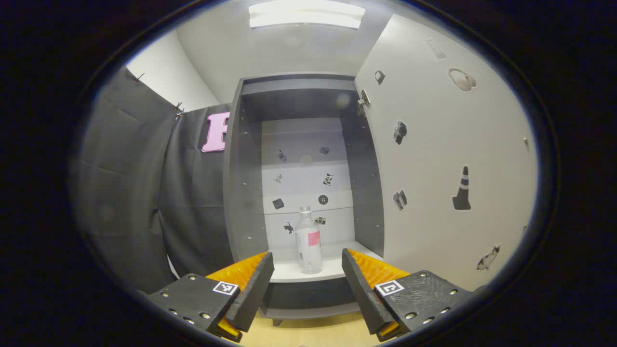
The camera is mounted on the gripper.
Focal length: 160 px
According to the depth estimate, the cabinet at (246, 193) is 411 mm from the camera.
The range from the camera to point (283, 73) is 391 mm.
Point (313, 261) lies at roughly 330 mm from the camera.
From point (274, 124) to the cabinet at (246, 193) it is 439 mm.
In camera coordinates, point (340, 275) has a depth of 311 mm.
